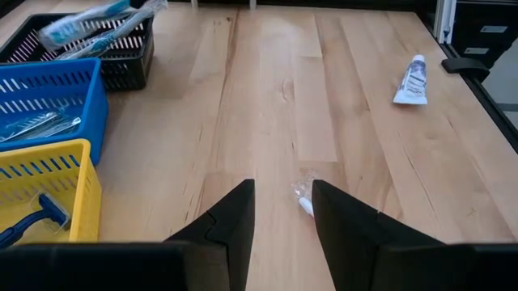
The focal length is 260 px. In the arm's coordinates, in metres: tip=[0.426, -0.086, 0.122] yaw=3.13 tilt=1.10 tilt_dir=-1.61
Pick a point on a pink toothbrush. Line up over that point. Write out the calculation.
Pink toothbrush: at (303, 195)
Going straight down, the gripper lands at: (267, 282)
Offset right in the image: about 0.035 m
Offset up in the image: about 0.075 m
Image right, in the arm's axes = (cos(yaw), sin(yaw)) = (cos(3.13), sin(3.13)) = (-1.000, 0.012)
Image up, in the arm's axes = (-sin(yaw), cos(yaw)) = (-0.012, -1.000)
Move = offset right * image right + offset up * image up = 0.035 * (-1.000, 0.012) + 0.075 * (-0.012, -1.000) = (-0.036, -0.075) m
Target = tip + move = (0.426, -0.086) + (-0.036, -0.075) = (0.390, -0.161) m
Distance to move = sqrt((-0.036)^2 + (-0.075)^2) = 0.083 m
Lined up to begin with (within 0.02 m)? 0.083 >= 0.02, so no
